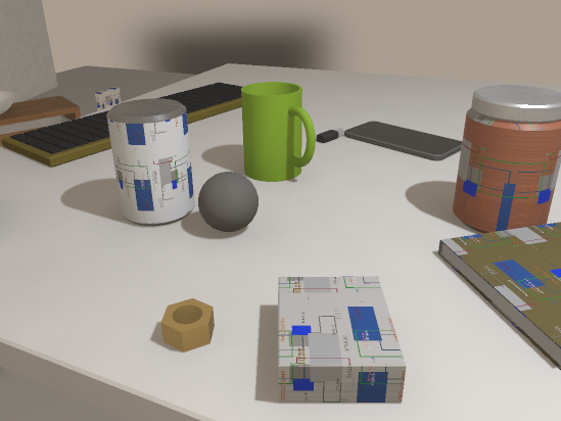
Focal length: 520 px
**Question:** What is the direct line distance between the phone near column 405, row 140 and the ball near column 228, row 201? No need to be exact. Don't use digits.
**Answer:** Thirty-four centimetres.

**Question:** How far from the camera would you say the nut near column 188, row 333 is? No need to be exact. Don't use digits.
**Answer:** Thirty-four centimetres.

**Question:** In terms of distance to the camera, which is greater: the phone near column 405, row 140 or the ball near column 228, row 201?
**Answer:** The phone.

